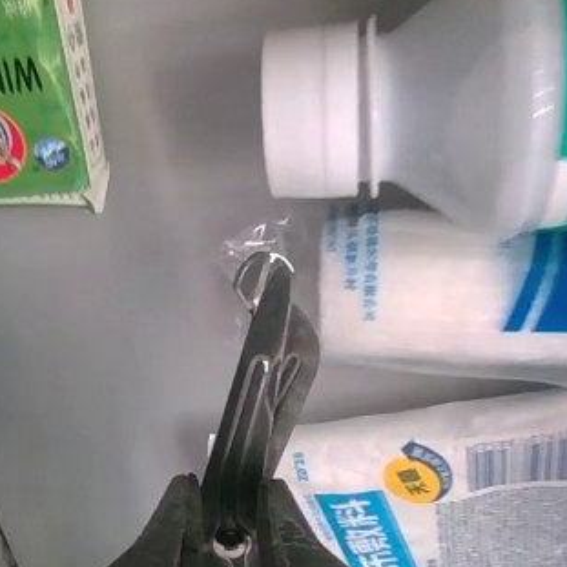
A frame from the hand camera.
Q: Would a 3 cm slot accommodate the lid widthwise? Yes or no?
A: Yes
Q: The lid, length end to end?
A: 2.7 cm
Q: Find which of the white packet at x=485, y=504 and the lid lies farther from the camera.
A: The white packet
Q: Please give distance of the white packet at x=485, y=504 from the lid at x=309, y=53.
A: 12.0 cm
